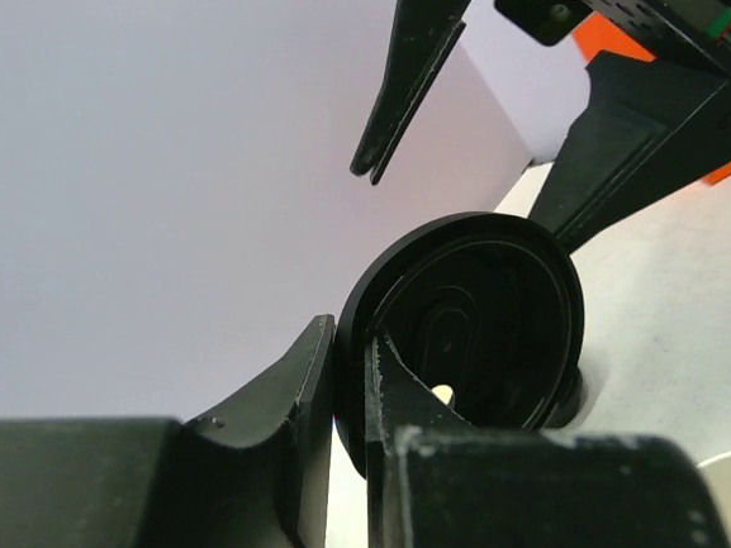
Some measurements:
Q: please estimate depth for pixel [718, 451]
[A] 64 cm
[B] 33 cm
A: B
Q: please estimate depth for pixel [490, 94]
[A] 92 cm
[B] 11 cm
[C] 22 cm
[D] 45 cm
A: A
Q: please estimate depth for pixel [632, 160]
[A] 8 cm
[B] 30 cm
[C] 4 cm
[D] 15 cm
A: D
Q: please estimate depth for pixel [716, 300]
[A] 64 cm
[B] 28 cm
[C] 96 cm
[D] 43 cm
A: D
